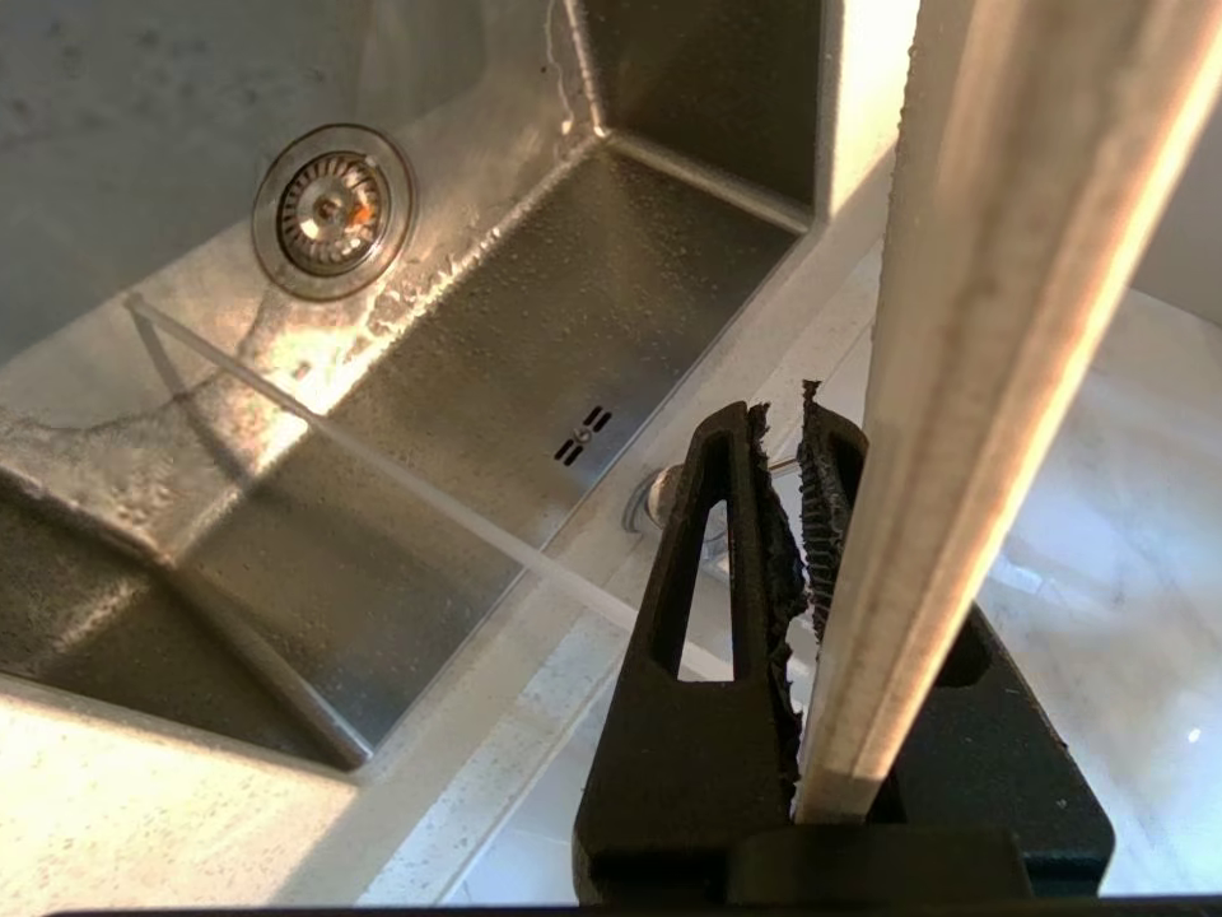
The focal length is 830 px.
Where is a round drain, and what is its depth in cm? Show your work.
Pixel: (331, 214)
Opposite edges: (332, 126), (332, 298)
Apparent size = 298 - 126 = 172 px
Physical size ≈ 11.0 cm
Distance from the camera = focal length · physical size / apparent size = 830 · 11.0 / 172 = 53.1 cm
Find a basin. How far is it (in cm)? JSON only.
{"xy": [157, 555], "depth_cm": 51.9}
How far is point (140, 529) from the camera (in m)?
0.505
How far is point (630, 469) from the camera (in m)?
0.561
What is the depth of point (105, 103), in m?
0.383
